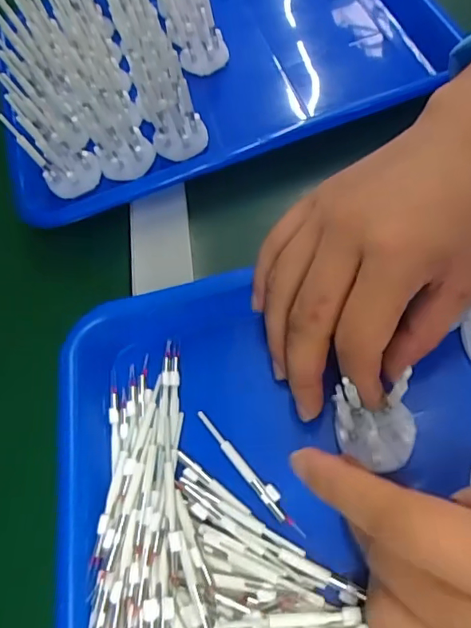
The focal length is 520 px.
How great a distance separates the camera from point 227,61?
40.3 cm

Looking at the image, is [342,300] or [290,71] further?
[290,71]

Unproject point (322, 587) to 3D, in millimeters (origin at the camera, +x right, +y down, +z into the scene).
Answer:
(40, 121, 244)

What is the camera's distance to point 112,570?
250mm

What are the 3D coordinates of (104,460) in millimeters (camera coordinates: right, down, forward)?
(-67, 74, 289)

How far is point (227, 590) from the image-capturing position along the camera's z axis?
24.6 centimetres

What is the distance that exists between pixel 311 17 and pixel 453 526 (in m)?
0.41

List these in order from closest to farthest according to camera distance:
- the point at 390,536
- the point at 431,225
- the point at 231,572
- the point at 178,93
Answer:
the point at 390,536 < the point at 431,225 < the point at 231,572 < the point at 178,93

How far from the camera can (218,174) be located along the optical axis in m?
0.35

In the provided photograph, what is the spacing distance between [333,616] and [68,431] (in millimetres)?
156

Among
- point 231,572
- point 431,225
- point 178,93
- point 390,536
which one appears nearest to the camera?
point 390,536

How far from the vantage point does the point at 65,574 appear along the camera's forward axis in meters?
0.25

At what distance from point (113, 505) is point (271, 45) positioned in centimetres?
34.9

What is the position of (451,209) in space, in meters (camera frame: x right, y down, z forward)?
(0.098, -0.048, 0.226)

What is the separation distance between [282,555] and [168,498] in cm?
6.0

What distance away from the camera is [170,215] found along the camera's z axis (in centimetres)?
36.3

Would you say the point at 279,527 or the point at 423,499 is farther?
the point at 279,527

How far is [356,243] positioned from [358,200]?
0.083 feet

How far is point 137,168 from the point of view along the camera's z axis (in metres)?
0.37

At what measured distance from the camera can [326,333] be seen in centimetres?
24.2

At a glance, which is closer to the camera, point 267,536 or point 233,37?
point 267,536

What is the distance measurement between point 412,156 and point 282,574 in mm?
205

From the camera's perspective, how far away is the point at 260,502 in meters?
0.26
